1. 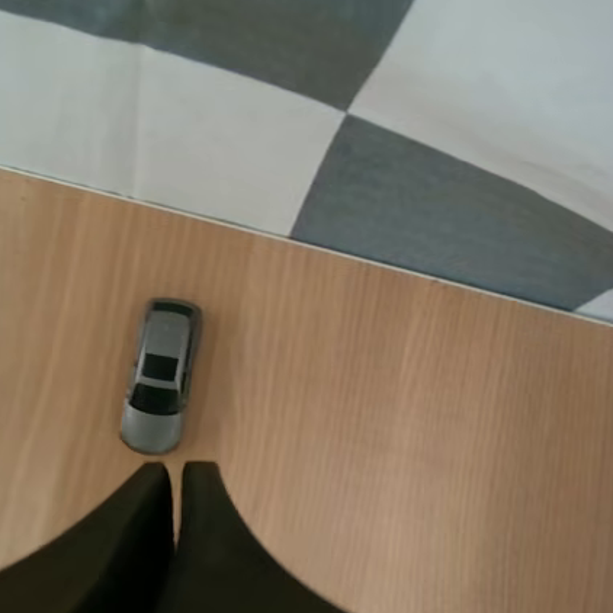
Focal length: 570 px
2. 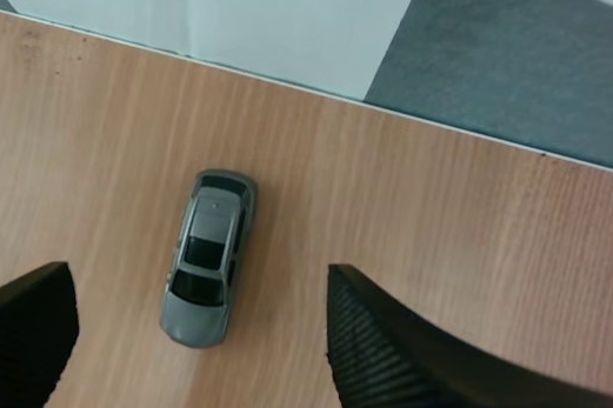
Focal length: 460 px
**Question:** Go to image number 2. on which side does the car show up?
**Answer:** left

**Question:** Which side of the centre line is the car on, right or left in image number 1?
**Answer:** left

